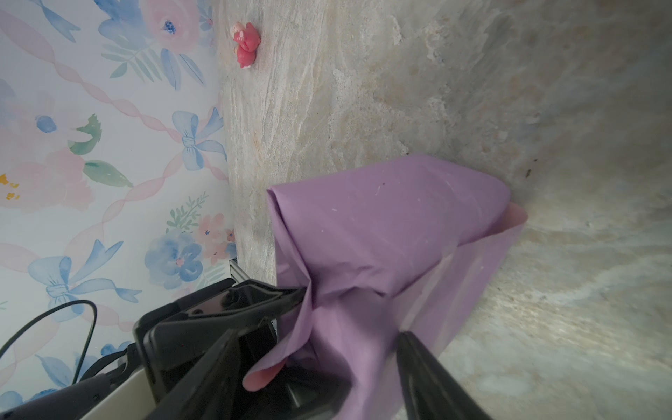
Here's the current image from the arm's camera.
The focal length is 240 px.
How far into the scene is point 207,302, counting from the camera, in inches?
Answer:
5.6 inches.
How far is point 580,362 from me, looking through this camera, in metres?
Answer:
0.142 metres.
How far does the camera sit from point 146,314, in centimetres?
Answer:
13.6 centimetres.
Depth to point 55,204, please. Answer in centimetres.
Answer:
48.3 centimetres.
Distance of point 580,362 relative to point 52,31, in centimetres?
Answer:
86.0 centimetres.
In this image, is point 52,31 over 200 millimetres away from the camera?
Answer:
Yes.
